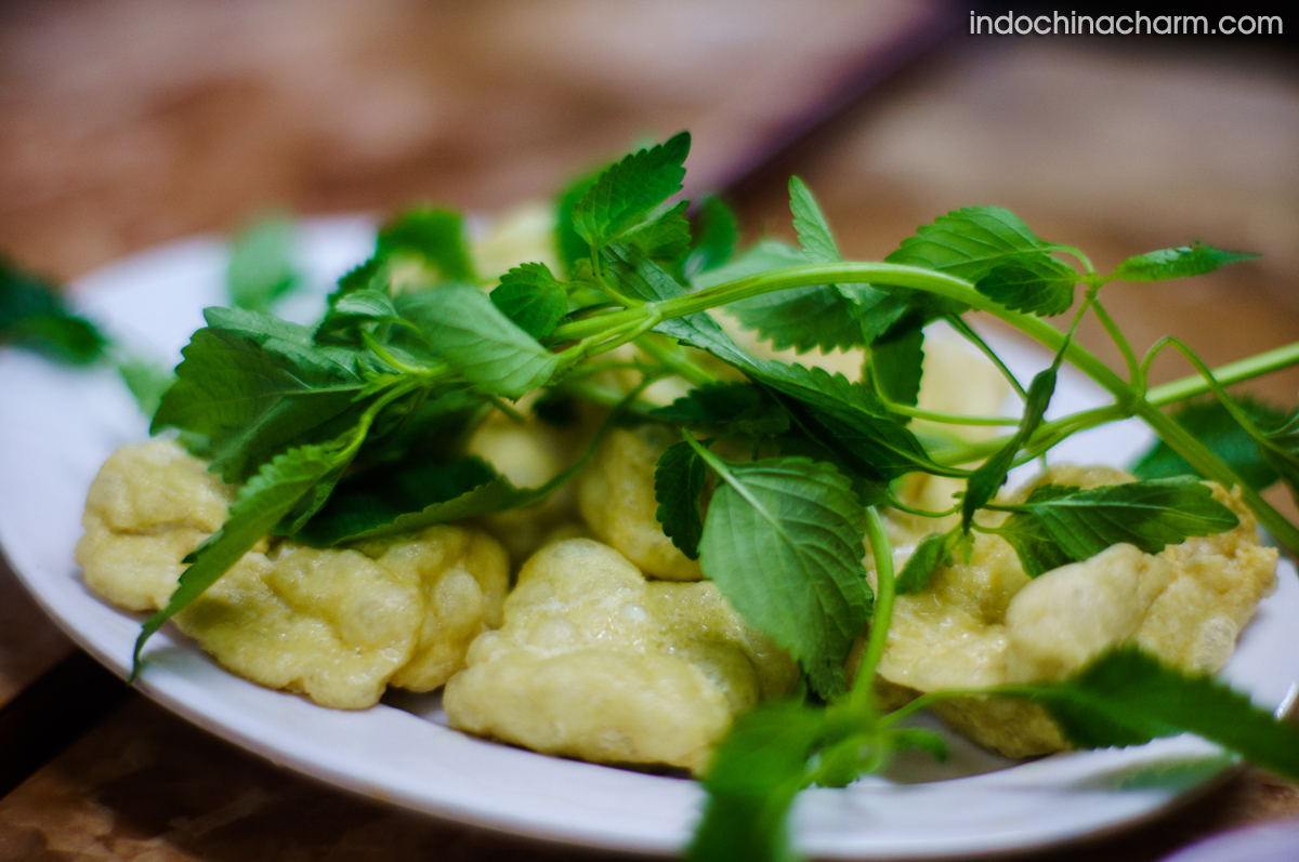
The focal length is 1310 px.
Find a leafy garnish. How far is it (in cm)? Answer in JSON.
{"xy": [1116, 518], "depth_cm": 19.2}
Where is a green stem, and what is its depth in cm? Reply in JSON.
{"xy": [879, 610], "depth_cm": 18.4}
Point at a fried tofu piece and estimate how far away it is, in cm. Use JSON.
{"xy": [291, 585], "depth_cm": 19.9}
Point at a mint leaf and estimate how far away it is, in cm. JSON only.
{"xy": [797, 383], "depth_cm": 19.0}
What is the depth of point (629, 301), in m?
0.194
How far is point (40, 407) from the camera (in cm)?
25.1
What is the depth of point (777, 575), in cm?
18.0
